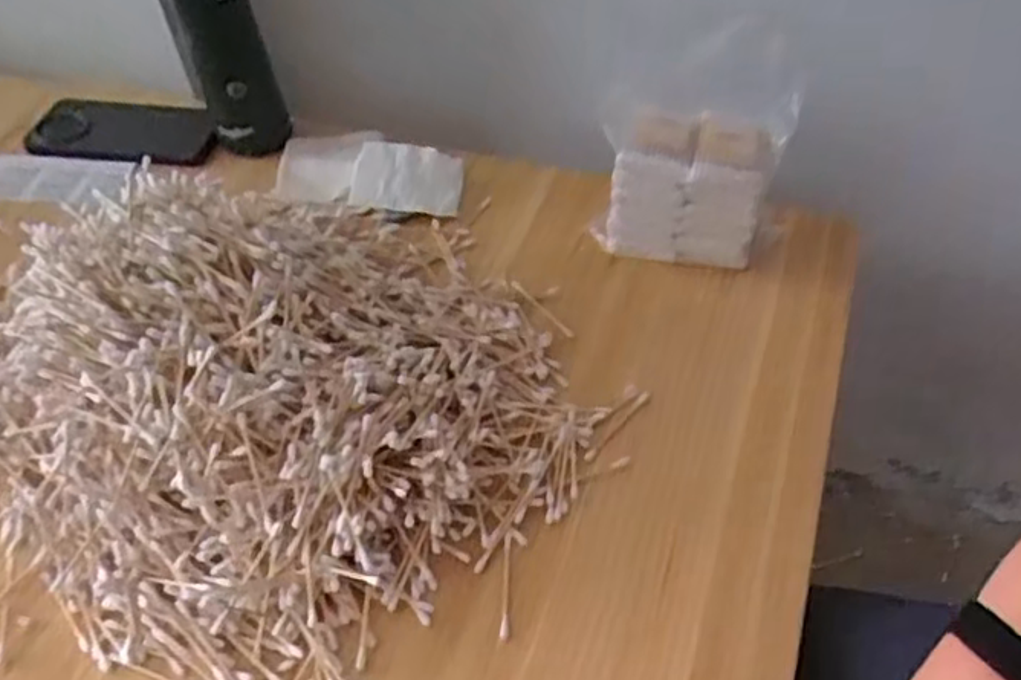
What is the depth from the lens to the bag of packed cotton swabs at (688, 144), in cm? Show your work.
Opposite edges: (733, 20), (733, 270)
True span across the view ≈ 16.6 cm
Span in the image = 270 - 20 = 250 px
Focal length ≈ 910 px
Distance = focal length * true span / span in the image = 910 * 16.6 / 250 = 60.4 cm
